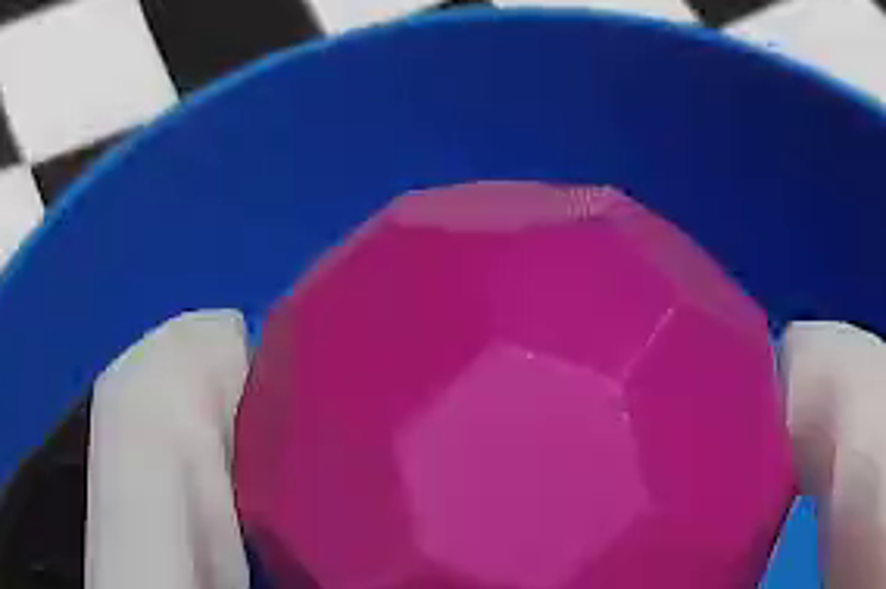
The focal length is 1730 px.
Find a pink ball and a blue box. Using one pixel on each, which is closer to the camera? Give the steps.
Pink ball: pixel (513, 450), depth ~ 10.0 cm
Blue box: pixel (435, 141), depth ~ 16.8 cm
Depths: 10.0 < 16.8
Answer: pink ball
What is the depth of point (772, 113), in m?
0.157
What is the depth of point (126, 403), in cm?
10.9
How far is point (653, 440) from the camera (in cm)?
10.2
